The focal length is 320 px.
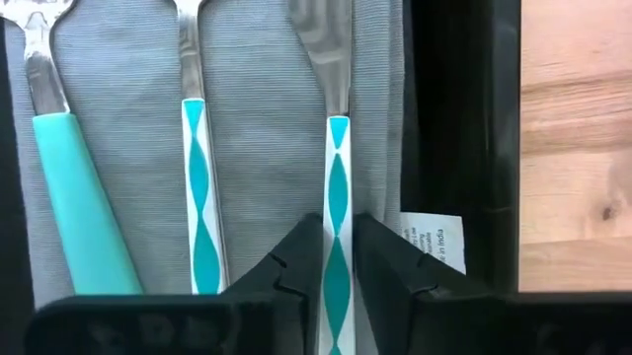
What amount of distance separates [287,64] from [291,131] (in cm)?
2.2

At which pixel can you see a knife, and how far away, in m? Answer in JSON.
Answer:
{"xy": [336, 198], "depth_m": 0.104}

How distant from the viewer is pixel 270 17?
0.10 m

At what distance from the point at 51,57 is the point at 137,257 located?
74 mm

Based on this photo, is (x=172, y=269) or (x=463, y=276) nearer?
(x=463, y=276)

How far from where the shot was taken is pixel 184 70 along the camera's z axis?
0.343 feet

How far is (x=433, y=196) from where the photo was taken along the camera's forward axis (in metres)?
0.11

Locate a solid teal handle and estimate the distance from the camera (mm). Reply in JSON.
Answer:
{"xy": [74, 187], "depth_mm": 108}

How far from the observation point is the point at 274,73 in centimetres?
10.5

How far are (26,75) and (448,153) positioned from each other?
14.4 centimetres

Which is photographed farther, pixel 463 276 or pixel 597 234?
pixel 597 234

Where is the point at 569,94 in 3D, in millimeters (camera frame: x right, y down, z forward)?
(89, -29, 111)

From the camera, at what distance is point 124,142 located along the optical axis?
0.360ft

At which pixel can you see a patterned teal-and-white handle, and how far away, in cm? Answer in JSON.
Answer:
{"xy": [199, 187], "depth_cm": 10.8}

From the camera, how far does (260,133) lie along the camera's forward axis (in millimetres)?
108

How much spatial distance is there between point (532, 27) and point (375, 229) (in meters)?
0.09

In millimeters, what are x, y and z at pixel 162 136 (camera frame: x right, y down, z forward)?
(-51, -14, 109)

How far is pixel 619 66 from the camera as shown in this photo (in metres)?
0.11

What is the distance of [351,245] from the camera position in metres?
0.10
